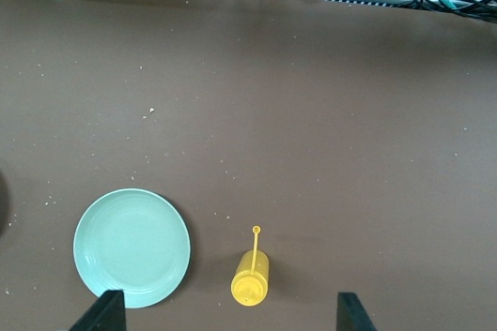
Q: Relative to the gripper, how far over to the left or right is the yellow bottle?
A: right by 0.4 centimetres
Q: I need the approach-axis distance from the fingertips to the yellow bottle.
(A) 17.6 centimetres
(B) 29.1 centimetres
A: B
